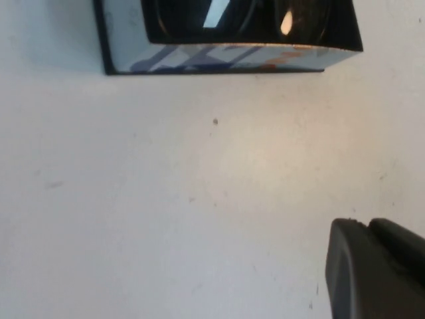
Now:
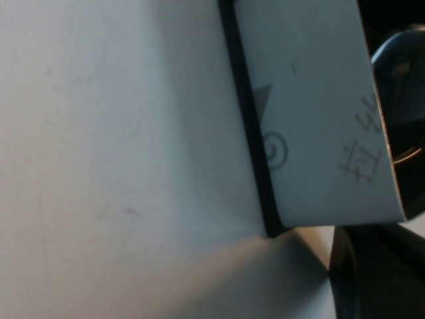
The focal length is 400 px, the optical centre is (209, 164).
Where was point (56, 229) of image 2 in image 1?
out of view
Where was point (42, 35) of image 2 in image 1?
out of view
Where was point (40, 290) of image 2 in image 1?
out of view
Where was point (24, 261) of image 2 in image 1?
out of view
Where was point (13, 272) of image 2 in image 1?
out of view
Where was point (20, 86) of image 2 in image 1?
out of view
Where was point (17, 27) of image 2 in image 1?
out of view
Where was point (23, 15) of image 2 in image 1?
out of view
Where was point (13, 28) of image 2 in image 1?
out of view
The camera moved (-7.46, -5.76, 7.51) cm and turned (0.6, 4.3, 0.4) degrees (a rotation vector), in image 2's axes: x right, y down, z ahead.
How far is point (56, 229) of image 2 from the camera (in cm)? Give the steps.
Same point in image 1: out of view, so can't triangulate
Depth ≈ 10.1 cm
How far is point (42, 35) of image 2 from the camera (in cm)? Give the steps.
Same point in image 1: out of view, so can't triangulate
Depth ≈ 10.9 cm
